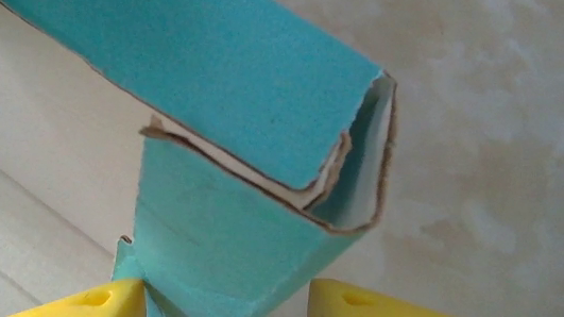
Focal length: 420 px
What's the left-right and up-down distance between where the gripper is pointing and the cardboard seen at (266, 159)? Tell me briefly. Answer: The offset is 0.5 centimetres to the right and 4.7 centimetres up.
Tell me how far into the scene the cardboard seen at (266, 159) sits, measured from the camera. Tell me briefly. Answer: About 5.4 centimetres.
